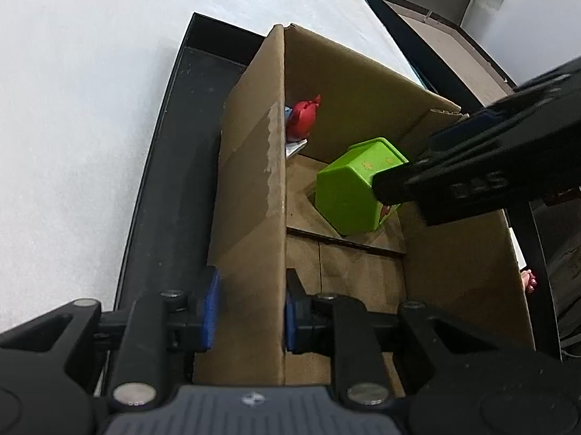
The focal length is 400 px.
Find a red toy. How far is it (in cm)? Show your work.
Position in the image: (302, 119)
Endpoints: (293, 141), (309, 100)
Apparent size = √((309 − 293)² + (141 − 100)²) = 44 px
True size ≈ 2.7 cm
Depth = focal length × true size / apparent size = 400 × 2.7 / 44 = 24.5 cm
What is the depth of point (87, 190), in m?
0.23
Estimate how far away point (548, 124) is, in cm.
10.4
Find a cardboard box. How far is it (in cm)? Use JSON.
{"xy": [459, 266], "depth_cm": 22.7}
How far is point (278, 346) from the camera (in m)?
0.11
